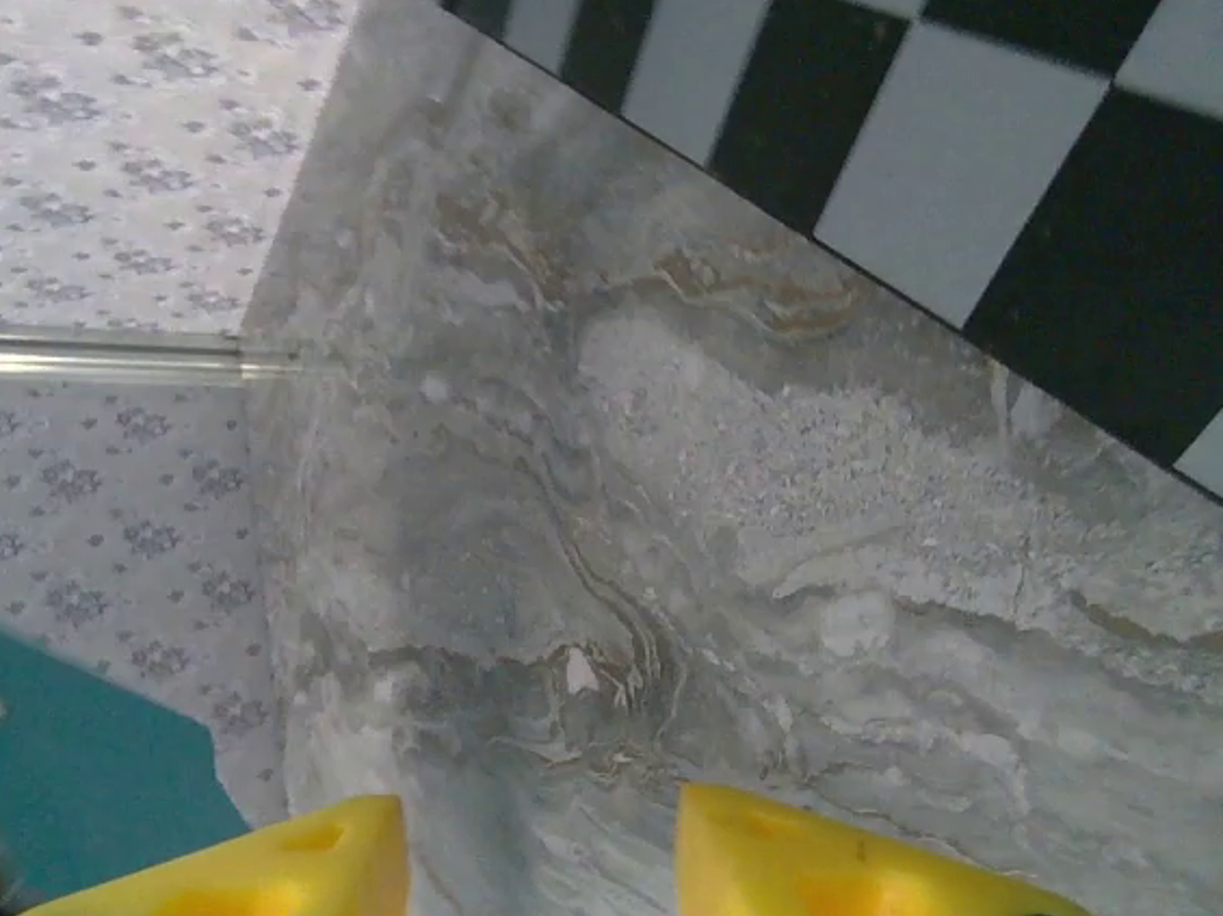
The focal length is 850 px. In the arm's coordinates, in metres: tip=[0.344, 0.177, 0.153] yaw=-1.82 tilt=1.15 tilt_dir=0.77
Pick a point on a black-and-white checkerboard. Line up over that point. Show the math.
Black-and-white checkerboard: at (1009, 150)
Where the gripper would land: (1165, 711)
Error right in the image ≈ 0.004 m
Error up in the image ≈ 0.094 m
Image right, in the arm's axes = (cos(yaw), sin(yaw)) = (cos(-1.82), sin(-1.82)) = (-0.247, -0.969)
Image up, in the arm's axes = (-sin(yaw), cos(yaw)) = (0.969, -0.247)
Move = error right × image right + error up × image up = 0.004 × (-0.247, -0.969) + 0.094 × (0.969, -0.247) = (0.090, -0.027) m
New position = tip + move = (0.344, 0.177) + (0.090, -0.027) = (0.434, 0.150) m
Distance to move = √(0.090² + (-0.027)²) = 0.094 m
Lined up before moving (within 0.02 m)? 0.094 ≥ 0.02, so no
